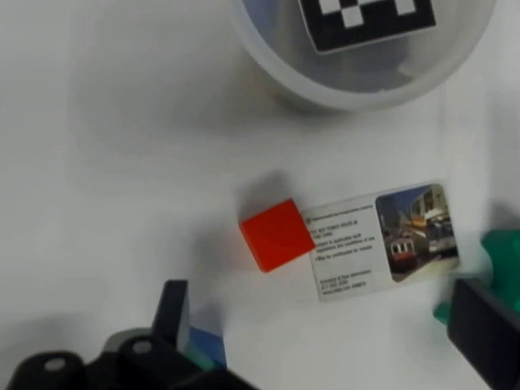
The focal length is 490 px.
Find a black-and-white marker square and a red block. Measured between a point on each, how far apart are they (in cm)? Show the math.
Black-and-white marker square: pixel (352, 17), depth: about 20.0 cm
Red block: pixel (275, 232), depth: about 25.1 cm
Difference in the image plane: about 9.1 cm
Depth difference = 25.1 - 20.0 = 5.1 cm
Straight-line distance = sqrt(difference in the image plane^2 + depth difference^2) = sqrt(9.1^2 + 5.1^2) = 10.4 cm
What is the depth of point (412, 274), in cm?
27.9
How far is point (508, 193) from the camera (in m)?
0.283
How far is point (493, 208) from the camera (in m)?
0.282
